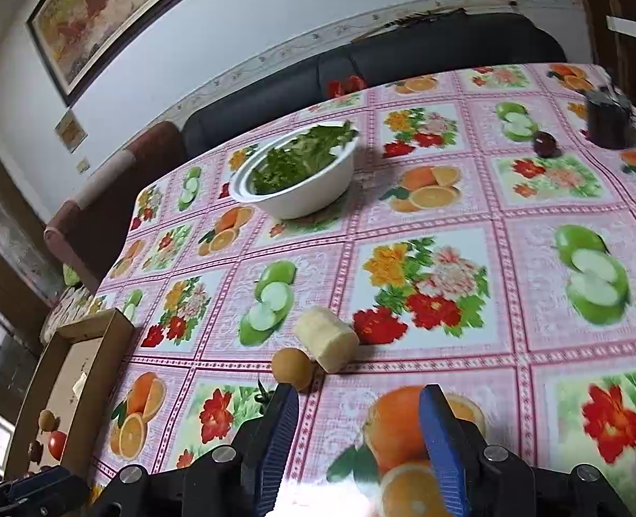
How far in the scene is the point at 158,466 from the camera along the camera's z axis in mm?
192

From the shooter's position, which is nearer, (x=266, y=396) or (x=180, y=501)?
(x=180, y=501)

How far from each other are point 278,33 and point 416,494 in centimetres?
177.7

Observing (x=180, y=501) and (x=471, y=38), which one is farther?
(x=471, y=38)

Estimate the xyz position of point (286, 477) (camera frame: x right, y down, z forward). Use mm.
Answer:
(-21, 121, 153)

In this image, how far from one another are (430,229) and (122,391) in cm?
33.4

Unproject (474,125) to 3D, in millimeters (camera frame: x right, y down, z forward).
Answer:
(180, -167, 339)

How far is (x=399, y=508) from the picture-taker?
118mm

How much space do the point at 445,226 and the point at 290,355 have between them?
0.153 m

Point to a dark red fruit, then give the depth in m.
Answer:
[544,144], 0.258 m

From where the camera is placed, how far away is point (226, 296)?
30.3 cm

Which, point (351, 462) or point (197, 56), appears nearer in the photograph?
point (351, 462)

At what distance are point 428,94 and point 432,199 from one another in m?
0.214

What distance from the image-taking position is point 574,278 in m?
0.161

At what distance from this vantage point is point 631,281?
0.447ft

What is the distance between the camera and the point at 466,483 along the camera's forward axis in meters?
0.058

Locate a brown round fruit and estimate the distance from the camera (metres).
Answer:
[294, 371], 0.187 metres

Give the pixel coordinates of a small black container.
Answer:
[608, 120]

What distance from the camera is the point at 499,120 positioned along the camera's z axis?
1.080 feet

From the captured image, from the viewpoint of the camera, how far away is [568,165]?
0.240 m
